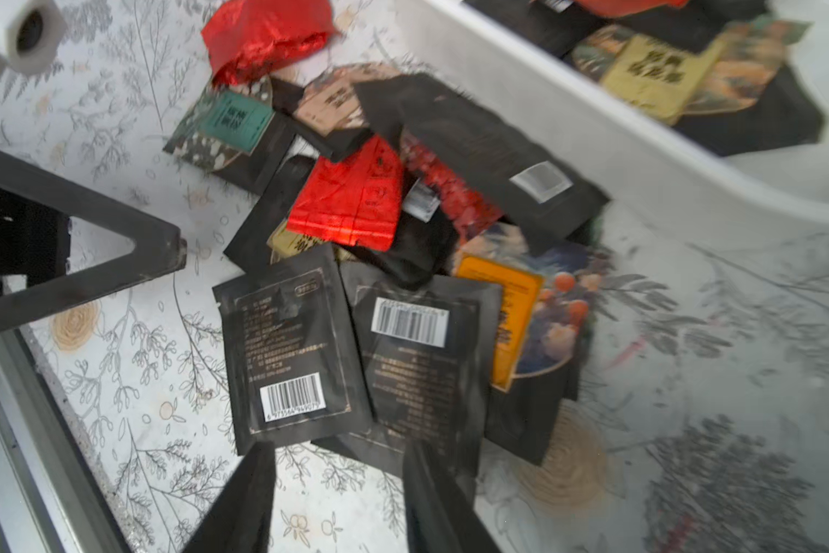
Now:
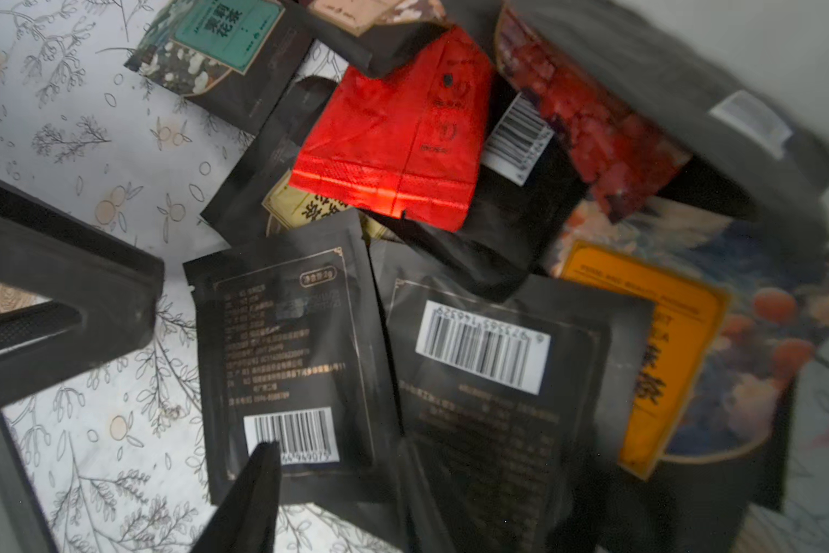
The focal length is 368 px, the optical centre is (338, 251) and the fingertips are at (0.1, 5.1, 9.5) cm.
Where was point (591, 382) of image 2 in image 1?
[472, 336]
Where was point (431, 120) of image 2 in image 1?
[370, 186]
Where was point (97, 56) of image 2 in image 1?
[139, 142]
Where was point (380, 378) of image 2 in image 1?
[349, 350]
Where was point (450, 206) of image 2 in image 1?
[383, 236]
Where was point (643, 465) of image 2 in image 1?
[504, 383]
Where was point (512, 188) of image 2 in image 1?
[421, 223]
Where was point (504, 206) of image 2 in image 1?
[416, 234]
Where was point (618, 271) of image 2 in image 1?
[486, 269]
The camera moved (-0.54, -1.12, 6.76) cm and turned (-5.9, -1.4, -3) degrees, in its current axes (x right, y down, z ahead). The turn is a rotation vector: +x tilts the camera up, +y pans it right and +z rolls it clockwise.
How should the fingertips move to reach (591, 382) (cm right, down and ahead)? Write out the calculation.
Same point in image 1: (472, 336)
Lens distortion: small
Corrected for the turn = (472, 336) rotated by (5.9, 1.4, 3) degrees = (476, 304)
Parallax in x = 476 - 591 = -115 px
Pixels from centre = 476 - 338 = 138 px
Depth = (focal length × move right - pixels from centre × move ahead) / parallax = (368 × (-0.54) - 138 × 6.76) / (-115) = (-198.72 - 932.88) / (-115) = -1131.6 / (-115) = 9.8 cm
Right of the camera ≈ 6.8 cm
Down from the camera ≈ 3.3 cm
Offset = (right, down, depth) - fingertips = (6.8, 3.3, 9.8) - (0.1, 5.1, 9.5) = (6.7, -1.8, 0.3) cm
Would the fingertips close on that exact spot? no
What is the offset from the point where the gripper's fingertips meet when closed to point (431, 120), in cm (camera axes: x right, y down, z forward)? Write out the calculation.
Same point in image 1: (370, 186)
Lens distortion: small
Corrected for the turn = (370, 186) rotated by (5.9, 1.4, 3) degrees = (384, 148)
Parallax in x = 384 - 431 = -47 px
Pixels from centre = 384 - 338 = 46 px
Depth = (focal length × move right - pixels from centre × move ahead) / parallax = (368 × (-0.54) - 46 × 6.76) / (-47) = (-198.72 - 310.96) / (-47) = -509.68 / (-47) = 10.8 cm
Right of the camera ≈ 2.7 cm
Down from the camera ≈ -3.6 cm
Offset = (right, down, depth) - fingertips = (2.7, -3.6, 10.8) - (0.1, 5.1, 9.5) = (2.6, -8.7, 1.3) cm
Would the fingertips close on that exact spot? no
